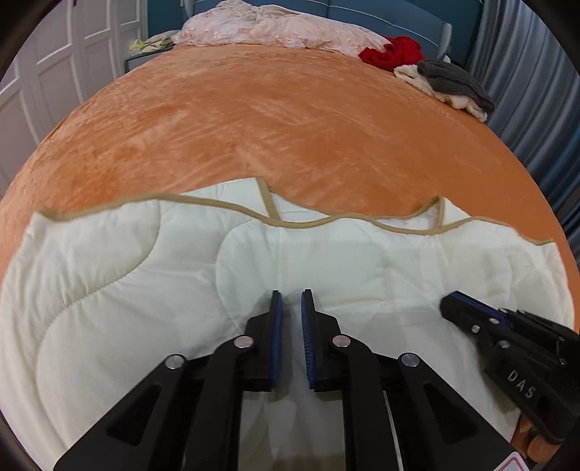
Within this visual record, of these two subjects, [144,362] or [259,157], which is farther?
[259,157]

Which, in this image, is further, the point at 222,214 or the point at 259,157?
the point at 259,157

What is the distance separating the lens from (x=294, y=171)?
0.216m

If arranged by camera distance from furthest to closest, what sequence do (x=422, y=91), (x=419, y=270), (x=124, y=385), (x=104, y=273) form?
1. (x=422, y=91)
2. (x=419, y=270)
3. (x=104, y=273)
4. (x=124, y=385)

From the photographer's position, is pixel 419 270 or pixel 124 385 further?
pixel 419 270

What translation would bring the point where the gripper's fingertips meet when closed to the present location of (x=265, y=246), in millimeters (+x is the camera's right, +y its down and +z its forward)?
(-16, -33, 11)

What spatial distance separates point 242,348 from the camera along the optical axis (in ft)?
0.234

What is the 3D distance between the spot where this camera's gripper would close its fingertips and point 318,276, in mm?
23

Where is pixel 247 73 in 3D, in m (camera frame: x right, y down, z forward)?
(-0.105, -0.404, 0.412)

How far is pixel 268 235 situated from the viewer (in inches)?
5.78

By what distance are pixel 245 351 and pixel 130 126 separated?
359mm

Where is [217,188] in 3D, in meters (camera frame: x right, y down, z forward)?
(-0.061, -0.045, 0.174)

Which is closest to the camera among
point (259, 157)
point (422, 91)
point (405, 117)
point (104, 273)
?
point (104, 273)

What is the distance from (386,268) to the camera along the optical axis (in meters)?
0.145

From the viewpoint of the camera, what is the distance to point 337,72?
0.516 metres

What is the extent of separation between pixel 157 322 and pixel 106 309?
42mm

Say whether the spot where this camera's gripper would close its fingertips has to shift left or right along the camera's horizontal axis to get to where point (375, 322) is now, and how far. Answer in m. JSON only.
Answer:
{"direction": "right", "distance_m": 0.051}

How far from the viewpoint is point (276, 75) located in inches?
16.32

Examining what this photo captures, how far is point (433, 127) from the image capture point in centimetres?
39.2

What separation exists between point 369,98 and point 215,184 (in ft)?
1.376

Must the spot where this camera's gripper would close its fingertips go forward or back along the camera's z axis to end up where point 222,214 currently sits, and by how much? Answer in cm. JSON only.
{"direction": "forward", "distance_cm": 2.2}

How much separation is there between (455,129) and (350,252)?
2.061 ft

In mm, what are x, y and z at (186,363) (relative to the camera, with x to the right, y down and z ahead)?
(-36, 41, 63)

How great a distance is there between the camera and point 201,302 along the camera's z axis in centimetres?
12.1

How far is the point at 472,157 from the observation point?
35.6 cm

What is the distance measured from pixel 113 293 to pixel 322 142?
263mm

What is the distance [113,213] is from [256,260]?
0.132 meters
